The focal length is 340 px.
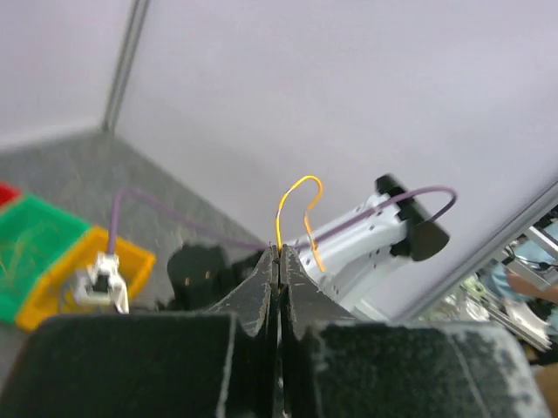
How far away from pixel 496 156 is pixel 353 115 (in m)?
0.314

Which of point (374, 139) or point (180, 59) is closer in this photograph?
point (374, 139)

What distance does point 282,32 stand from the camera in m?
0.760

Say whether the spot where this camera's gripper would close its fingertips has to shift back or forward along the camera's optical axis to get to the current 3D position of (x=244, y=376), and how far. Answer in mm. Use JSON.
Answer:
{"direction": "back", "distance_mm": 103}

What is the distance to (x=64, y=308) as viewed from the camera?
0.538 meters

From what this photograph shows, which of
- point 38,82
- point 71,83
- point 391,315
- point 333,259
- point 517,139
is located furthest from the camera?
point 391,315

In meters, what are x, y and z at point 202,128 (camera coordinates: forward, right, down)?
(0.915, -0.219, -0.219)

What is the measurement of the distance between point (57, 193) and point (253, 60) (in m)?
0.522

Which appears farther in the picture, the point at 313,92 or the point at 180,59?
the point at 180,59

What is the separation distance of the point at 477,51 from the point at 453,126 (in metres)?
0.146

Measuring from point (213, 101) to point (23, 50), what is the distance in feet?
1.293

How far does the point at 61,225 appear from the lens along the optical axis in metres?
0.584

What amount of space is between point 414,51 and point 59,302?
0.796 m

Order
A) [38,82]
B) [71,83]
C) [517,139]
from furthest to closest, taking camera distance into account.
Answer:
[71,83]
[38,82]
[517,139]

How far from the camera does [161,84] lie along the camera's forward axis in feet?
2.971

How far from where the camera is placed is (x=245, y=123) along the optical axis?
34.33 inches

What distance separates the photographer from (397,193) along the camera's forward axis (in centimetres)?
46.3

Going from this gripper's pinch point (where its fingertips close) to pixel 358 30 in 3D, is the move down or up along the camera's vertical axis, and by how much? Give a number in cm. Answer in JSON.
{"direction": "up", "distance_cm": 39.6}

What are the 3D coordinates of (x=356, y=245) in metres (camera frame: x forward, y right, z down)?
(0.451, 0.094, 0.047)

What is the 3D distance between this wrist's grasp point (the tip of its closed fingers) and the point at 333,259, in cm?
31.3

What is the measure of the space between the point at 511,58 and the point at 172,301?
0.732 meters

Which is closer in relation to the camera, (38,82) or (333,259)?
(333,259)

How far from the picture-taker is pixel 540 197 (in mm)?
695

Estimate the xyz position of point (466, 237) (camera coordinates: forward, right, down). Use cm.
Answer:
(80.1, 43.0, 6.5)

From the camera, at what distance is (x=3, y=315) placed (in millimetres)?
469

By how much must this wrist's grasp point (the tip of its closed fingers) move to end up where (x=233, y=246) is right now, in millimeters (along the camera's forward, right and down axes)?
(708, -126, 73)

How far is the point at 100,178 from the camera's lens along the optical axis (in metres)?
0.805
